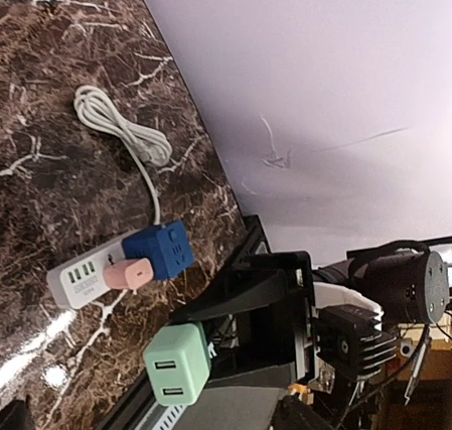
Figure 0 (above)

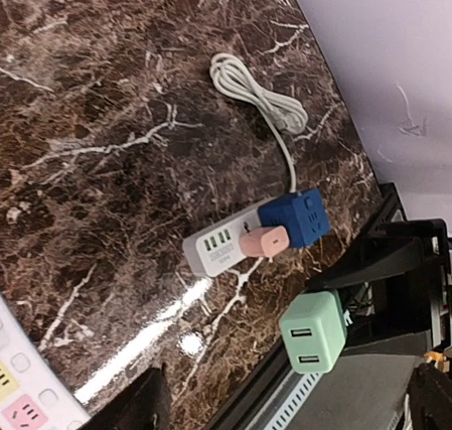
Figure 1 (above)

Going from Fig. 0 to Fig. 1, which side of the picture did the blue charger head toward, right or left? Right.
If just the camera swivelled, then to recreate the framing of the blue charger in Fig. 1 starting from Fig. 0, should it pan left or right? Left.
